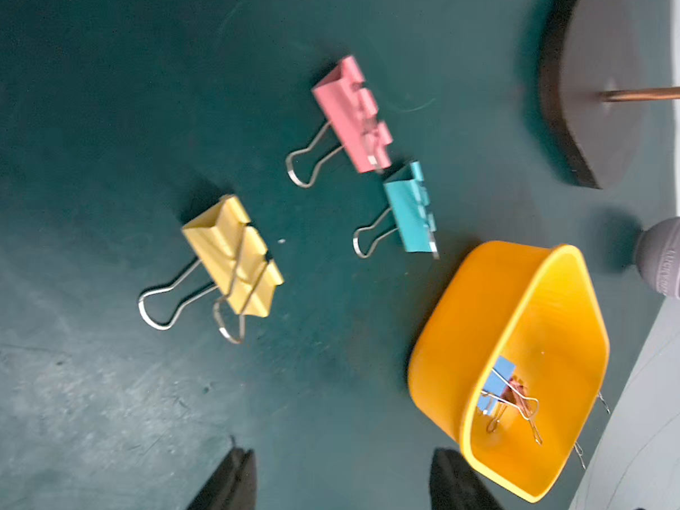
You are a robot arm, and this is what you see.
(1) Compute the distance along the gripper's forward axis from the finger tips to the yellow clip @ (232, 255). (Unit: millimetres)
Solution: approx. 90 millimetres
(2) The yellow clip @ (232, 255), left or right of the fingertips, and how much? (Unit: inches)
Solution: left: 2 inches
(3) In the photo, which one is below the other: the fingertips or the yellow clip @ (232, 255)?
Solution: the fingertips
